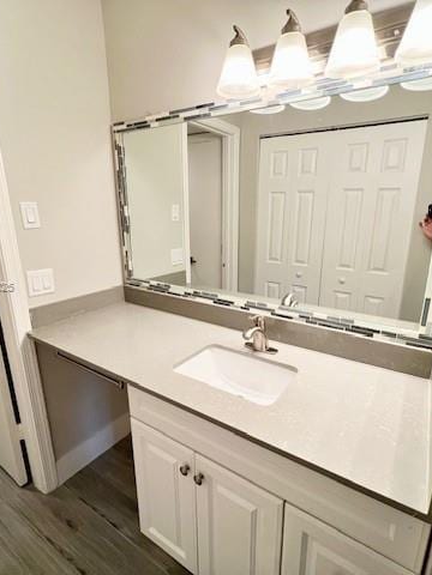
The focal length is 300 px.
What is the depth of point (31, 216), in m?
1.316
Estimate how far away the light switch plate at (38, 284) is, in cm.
139.6
